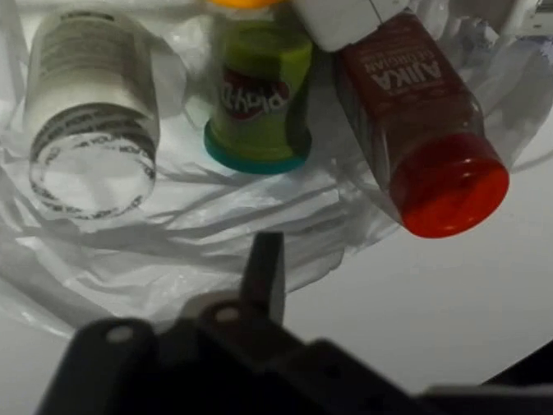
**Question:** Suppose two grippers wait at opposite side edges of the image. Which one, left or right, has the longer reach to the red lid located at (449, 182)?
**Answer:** left

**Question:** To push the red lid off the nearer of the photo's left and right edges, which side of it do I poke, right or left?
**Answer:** left

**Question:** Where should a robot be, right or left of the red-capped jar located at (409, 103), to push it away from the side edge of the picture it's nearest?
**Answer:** right

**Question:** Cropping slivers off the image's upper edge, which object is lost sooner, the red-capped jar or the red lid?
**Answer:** the red-capped jar

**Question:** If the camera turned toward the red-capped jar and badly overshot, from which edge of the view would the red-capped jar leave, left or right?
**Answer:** left

